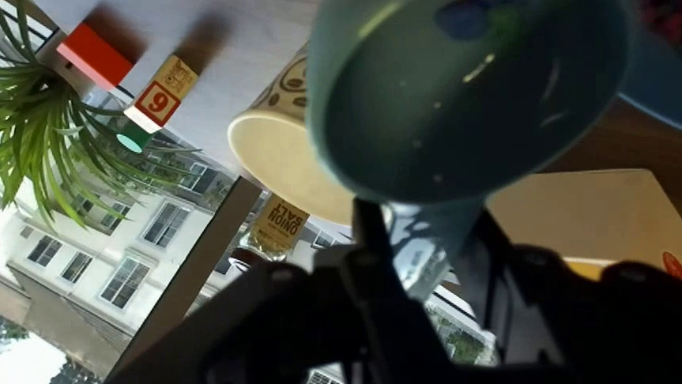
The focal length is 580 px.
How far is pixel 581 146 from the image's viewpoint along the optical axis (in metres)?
0.34

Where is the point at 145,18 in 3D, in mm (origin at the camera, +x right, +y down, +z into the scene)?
(-160, -142, 462)

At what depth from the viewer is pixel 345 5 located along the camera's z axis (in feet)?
0.33

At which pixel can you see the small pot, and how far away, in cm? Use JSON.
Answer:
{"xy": [431, 122], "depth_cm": 13.2}

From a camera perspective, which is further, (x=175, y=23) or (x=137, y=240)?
(x=137, y=240)

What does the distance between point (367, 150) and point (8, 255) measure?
5.23 m

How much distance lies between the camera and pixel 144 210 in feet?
16.55

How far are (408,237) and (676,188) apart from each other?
9.74 inches

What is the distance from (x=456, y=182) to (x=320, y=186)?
180 millimetres

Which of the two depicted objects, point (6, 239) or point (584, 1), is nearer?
point (584, 1)

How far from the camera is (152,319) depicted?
928mm

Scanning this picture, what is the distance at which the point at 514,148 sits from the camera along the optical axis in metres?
0.13

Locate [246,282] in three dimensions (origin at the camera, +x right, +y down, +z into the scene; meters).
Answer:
(-0.019, 0.018, 0.117)

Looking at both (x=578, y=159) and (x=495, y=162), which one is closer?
(x=495, y=162)

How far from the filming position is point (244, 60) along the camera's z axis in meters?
0.44

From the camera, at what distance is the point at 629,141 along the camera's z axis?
319 mm

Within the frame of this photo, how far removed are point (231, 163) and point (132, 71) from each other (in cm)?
15.5

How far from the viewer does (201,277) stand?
3.171 feet
